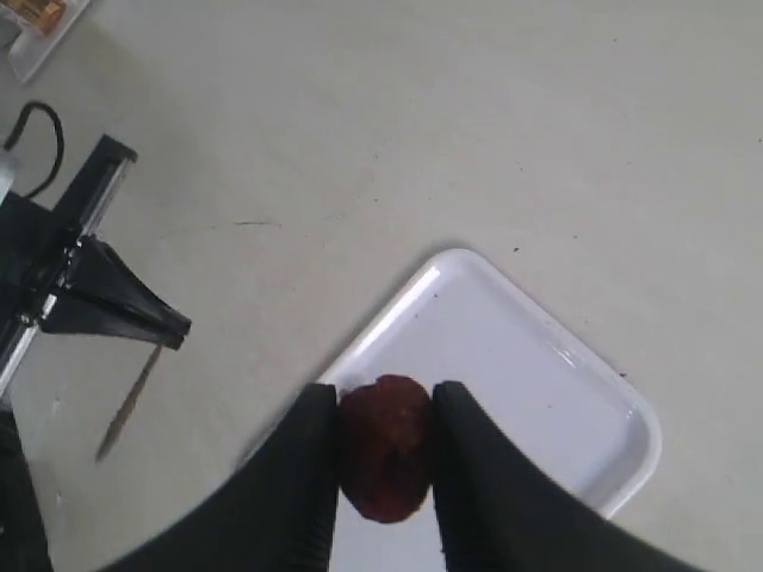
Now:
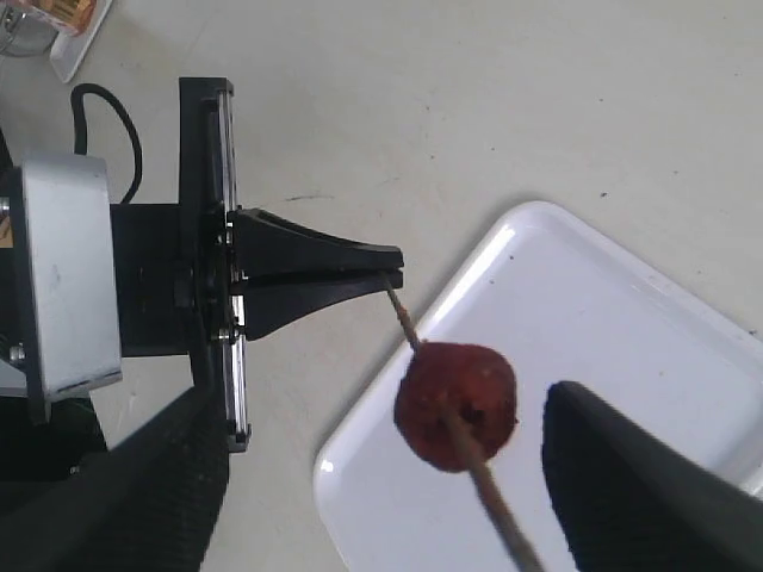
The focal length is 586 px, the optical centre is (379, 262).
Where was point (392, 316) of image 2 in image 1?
[323, 340]
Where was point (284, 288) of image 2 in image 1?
moved
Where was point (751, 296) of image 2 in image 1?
[625, 345]
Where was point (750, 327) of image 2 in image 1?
[621, 370]
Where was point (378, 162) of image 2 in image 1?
[326, 198]
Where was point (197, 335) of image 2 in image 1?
moved
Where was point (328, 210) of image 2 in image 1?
[275, 236]
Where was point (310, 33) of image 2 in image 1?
[276, 72]
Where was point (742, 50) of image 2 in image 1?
[637, 143]
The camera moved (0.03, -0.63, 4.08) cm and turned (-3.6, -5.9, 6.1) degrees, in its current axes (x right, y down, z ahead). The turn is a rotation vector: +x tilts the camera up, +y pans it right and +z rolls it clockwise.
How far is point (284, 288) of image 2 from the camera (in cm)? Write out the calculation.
Match in image 1: it moved, so can't triangulate
Depth ~ 22.3 cm
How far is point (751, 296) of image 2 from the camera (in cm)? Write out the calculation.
Match in image 1: (625, 345)
Lens distortion: small
Corrected for the turn = (625, 345) rotated by (3.6, 5.9, -6.1) degrees = (704, 280)
Parallax in x = 704 - 751 = -47 px
Pixels from centre = 704 - 379 = 325 px
Depth = (focal length * move right - pixels from centre * move ahead) / parallax = (586 * 0.03 - 325 * 4.08) / (-47) = (17.58 - 1326) / (-47) = -1308.42 / (-47) = 27.8 cm
